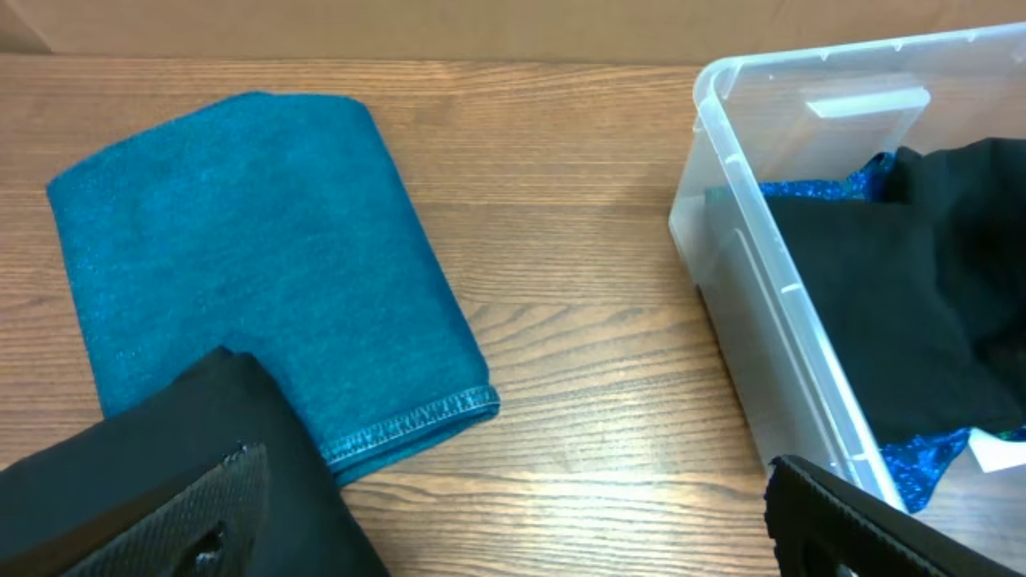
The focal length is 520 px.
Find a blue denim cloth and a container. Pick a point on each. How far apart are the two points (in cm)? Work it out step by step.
Blue denim cloth: pixel (244, 241), depth ≈ 35.0 cm
Container: pixel (803, 109), depth ≈ 34.1 cm
Offset in the image plane ≈ 38.4 cm
Depth offset = 35.0 − 34.1 = 0.9 cm
Straight-line distance = √(offset in the image plane² + depth offset²) = √(38.4² + 0.9²) = 38.4 cm
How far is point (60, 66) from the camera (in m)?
0.493
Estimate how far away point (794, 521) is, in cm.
8.6
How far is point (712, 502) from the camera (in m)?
0.335
